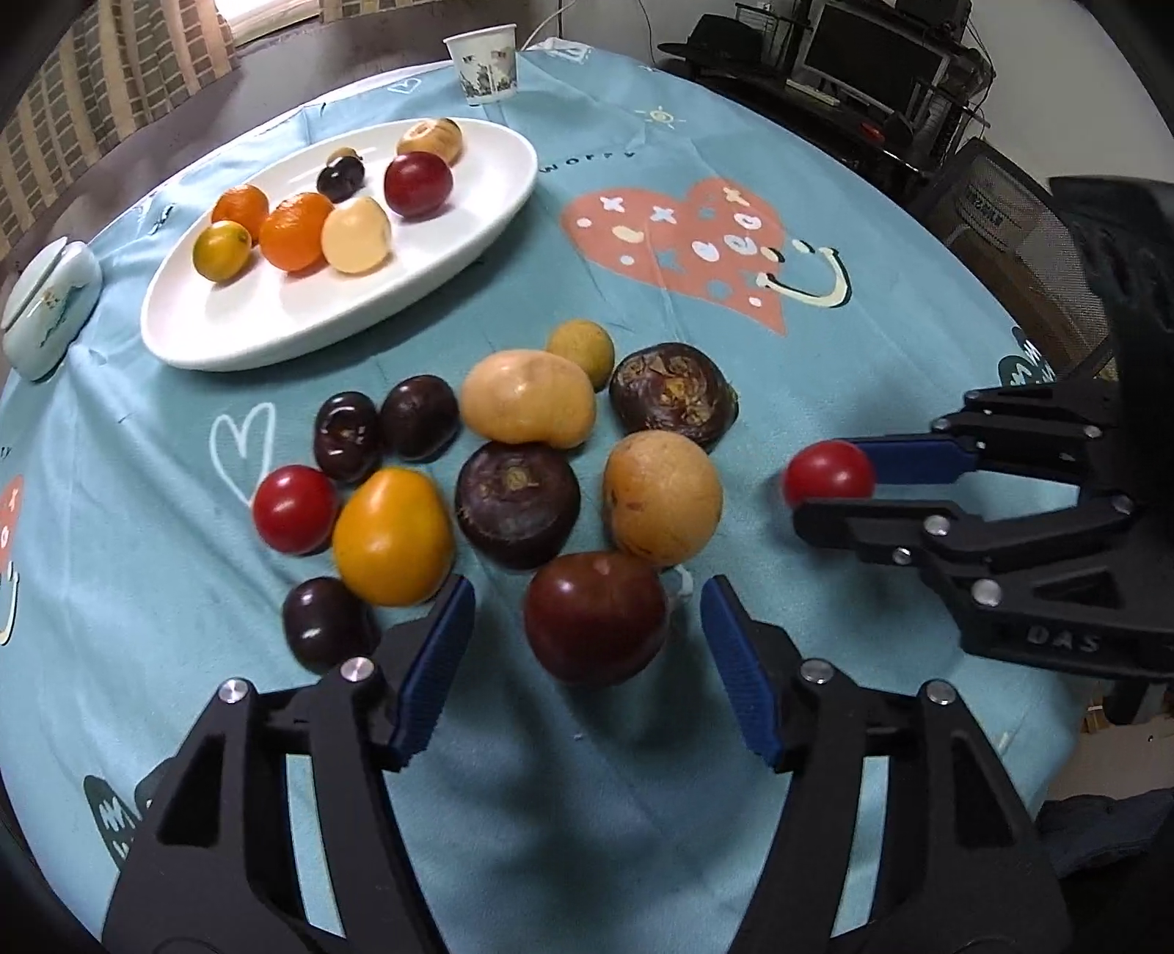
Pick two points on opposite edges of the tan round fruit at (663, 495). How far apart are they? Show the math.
Physical size ≈ 3.9 cm
Edges: (663, 431), (663, 566)
Apparent size = 566 - 431 = 135 px
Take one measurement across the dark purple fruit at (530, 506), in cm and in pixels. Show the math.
Physical size ≈ 3.8 cm
Edges: (455, 504), (579, 508)
Apparent size = √((579 - 455)² + (508 - 504)²) = 124 px
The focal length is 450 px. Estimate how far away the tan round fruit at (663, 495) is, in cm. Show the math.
Distance = focal length · physical size / apparent size = 450 · 3.9 / 135 = 13.0 cm
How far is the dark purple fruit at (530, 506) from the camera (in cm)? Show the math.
Distance = focal length · physical size / apparent size = 450 · 3.8 / 124 = 13.8 cm
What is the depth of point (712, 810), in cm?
10.7
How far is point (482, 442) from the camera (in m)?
0.161
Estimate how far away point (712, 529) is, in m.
0.127
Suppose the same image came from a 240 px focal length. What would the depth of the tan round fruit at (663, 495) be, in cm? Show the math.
Distance = focal length · physical size / apparent size = 240 · 3.9 / 135 = 6.9 cm
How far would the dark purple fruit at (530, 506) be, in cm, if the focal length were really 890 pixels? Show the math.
Distance = focal length · physical size / apparent size = 890 · 3.8 / 124 = 27.3 cm
